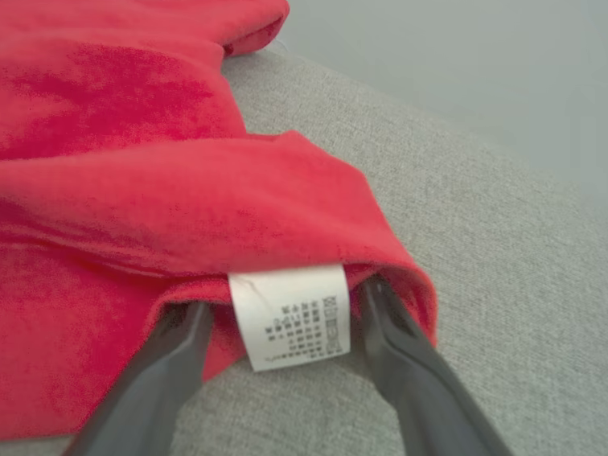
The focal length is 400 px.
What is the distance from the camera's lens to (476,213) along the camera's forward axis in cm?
19.6

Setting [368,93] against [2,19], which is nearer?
[2,19]

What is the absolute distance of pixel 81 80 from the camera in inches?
4.62

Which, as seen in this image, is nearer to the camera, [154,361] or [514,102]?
[154,361]

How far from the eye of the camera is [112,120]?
0.120m

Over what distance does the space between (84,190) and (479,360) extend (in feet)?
0.431

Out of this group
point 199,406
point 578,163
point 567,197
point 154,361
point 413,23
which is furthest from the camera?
point 578,163

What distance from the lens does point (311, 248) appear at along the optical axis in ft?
0.299

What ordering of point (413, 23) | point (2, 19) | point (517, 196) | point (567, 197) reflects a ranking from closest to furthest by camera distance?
point (2, 19) → point (517, 196) → point (567, 197) → point (413, 23)

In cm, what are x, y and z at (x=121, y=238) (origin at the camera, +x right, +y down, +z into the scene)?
(-4.2, 0.2, 8.8)

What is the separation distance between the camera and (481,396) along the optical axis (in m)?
0.128

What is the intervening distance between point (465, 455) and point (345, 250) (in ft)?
0.151

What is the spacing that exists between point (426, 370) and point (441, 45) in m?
0.512

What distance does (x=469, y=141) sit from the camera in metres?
0.259

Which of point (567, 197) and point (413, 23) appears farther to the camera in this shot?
point (413, 23)

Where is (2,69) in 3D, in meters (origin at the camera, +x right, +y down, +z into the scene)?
(-0.088, -0.047, 0.110)

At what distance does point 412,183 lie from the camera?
0.193 meters

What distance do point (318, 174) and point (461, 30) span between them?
0.465 meters

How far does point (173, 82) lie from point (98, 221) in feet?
0.201

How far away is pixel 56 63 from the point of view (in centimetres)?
11.4

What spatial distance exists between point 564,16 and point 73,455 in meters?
0.570

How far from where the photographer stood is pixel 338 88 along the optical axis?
9.44 inches

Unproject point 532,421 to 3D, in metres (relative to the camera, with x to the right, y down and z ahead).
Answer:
(0.073, 0.062, 0.129)
